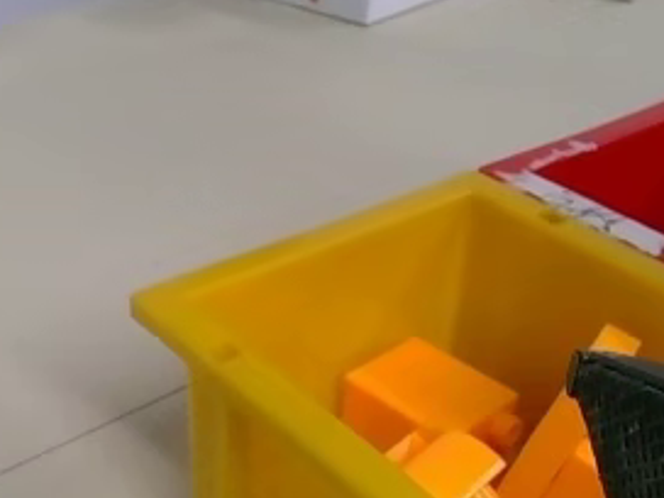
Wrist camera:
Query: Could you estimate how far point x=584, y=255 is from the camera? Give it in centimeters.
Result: ~27.3 cm
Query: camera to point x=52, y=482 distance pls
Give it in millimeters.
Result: ~280 mm
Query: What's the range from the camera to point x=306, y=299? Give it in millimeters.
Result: ~270 mm
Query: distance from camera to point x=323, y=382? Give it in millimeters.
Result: ~287 mm
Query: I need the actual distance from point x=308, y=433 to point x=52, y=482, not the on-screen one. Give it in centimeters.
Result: ~12.0 cm
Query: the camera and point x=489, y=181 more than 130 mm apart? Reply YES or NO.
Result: YES
